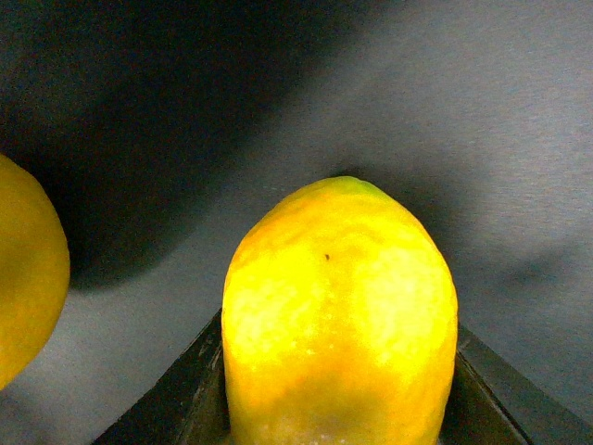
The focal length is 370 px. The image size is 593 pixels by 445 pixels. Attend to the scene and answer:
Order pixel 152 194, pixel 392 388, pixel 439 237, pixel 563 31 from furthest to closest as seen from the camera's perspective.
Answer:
pixel 152 194, pixel 439 237, pixel 563 31, pixel 392 388

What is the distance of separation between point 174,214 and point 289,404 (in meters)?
0.092

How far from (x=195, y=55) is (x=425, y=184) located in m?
0.080

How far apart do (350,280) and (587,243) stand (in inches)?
3.15

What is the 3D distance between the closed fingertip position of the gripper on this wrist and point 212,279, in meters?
0.057

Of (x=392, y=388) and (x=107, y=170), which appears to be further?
(x=107, y=170)

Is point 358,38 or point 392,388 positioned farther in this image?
point 358,38

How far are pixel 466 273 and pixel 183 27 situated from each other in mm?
114

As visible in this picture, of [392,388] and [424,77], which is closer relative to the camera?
[392,388]

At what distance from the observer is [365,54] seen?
0.326 ft

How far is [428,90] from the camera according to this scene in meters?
0.098

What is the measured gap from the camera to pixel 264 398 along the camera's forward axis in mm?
64

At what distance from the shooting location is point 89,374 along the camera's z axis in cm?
17.8

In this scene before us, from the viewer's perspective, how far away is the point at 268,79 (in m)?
0.109

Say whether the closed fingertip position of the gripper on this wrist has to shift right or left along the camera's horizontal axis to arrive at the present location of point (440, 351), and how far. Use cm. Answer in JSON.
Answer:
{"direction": "right", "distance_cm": 1.8}

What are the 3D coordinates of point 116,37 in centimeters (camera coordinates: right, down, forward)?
(-5.9, -6.2, 11.9)

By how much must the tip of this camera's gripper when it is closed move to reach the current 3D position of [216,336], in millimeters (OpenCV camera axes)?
(-24, 0, -24)

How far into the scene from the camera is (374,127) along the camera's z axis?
0.104 meters

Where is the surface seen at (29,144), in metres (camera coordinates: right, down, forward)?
(-0.102, -0.032, 0.140)

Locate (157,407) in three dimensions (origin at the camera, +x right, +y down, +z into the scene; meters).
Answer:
(-0.024, 0.030, 0.062)

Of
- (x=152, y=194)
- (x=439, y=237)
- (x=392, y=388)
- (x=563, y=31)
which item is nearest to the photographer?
(x=392, y=388)

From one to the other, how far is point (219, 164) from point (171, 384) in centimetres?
7.5

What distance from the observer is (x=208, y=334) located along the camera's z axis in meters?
0.077

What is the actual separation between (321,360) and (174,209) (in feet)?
0.304

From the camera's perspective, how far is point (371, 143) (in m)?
0.105

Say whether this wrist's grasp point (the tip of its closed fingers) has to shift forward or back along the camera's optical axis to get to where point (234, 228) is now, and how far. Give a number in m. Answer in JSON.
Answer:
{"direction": "forward", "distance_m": 0.030}

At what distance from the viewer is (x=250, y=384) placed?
2.56 inches
